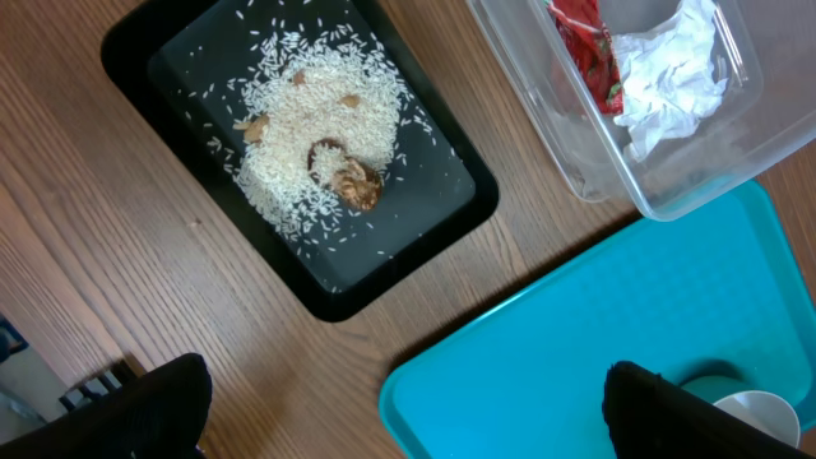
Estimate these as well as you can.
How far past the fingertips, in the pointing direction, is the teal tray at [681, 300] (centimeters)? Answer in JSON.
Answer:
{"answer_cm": 26.4}
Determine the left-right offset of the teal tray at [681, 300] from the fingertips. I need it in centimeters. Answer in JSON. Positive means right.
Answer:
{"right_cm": 26.8}
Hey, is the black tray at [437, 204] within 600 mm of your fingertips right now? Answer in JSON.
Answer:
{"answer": true}
